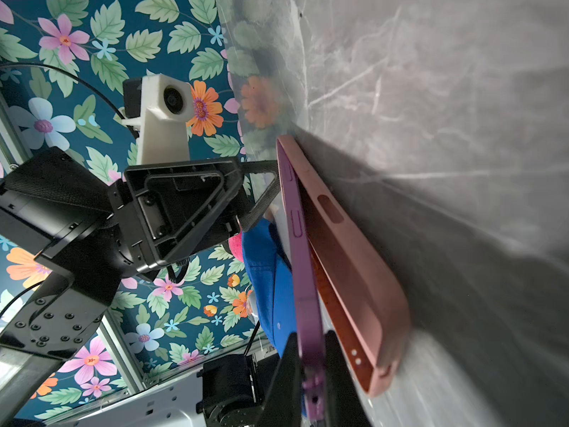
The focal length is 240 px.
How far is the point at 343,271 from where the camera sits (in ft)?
0.31

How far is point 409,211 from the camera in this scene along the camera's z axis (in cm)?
7.7

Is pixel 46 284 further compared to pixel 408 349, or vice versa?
pixel 46 284

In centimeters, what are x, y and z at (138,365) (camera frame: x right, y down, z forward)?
(-38.2, 37.6, 69.3)

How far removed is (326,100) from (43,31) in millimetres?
584

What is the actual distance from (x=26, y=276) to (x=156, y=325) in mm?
280

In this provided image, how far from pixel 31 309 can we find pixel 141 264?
4.97 inches

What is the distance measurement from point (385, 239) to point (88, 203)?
0.802ft

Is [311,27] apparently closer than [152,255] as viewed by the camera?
Yes

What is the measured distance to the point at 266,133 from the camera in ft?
0.87

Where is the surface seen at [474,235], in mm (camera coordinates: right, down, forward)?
(48, 5, 56)

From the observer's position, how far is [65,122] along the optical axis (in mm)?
495

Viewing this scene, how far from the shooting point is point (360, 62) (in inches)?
3.29

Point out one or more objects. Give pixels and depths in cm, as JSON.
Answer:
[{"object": "phone case", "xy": [356, 277], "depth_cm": 8.5}]

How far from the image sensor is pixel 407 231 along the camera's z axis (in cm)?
8.1

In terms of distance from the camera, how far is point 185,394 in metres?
0.36

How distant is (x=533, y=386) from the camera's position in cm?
5.1

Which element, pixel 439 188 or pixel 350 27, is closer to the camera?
pixel 439 188
